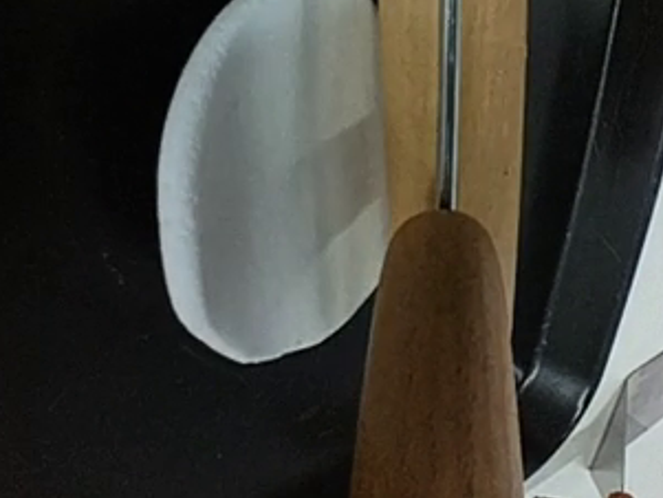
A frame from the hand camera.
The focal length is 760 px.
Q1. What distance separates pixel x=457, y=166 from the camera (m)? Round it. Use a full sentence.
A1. Relative to the camera, pixel x=457, y=166 sits at a depth of 0.15 metres.

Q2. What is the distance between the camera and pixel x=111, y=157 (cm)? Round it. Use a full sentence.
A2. The distance from the camera to pixel x=111, y=157 is 14 centimetres.

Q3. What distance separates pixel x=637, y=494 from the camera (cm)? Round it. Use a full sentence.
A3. Pixel x=637, y=494 appears at a camera distance of 52 centimetres.

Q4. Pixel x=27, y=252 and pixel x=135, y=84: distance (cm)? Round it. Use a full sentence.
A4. A straight line from pixel x=27, y=252 to pixel x=135, y=84 would be 4 centimetres long.

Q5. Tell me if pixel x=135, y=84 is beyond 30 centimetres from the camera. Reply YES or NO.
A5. NO

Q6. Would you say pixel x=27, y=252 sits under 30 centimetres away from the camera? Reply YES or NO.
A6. YES

